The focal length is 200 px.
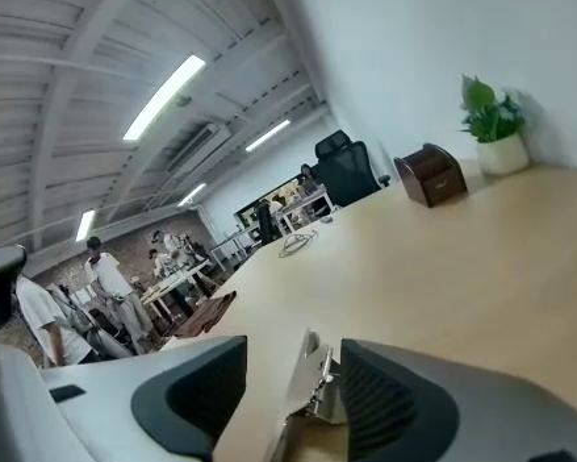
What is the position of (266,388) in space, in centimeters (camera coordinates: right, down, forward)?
(-2.9, 18.9, 20.0)

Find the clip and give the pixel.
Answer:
[302,392]

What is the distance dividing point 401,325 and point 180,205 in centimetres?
559.4

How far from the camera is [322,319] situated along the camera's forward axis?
0.271m

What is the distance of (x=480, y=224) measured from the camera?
0.230 meters

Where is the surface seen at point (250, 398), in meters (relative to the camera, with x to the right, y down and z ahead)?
(-0.048, 0.201, 0.195)

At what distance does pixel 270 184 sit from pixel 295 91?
2089 mm

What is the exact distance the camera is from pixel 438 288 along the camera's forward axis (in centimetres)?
19.0

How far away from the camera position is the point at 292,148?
4343 mm

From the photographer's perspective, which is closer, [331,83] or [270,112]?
[331,83]

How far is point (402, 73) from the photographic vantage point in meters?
0.633

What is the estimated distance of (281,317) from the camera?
1.104 feet

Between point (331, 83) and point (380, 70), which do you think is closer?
point (380, 70)

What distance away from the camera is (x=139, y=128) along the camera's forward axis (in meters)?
1.680

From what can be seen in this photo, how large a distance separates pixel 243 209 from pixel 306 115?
260.0 cm

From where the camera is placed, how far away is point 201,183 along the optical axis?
182.63 inches

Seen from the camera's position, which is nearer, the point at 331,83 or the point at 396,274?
the point at 396,274

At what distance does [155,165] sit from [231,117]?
5.784 feet
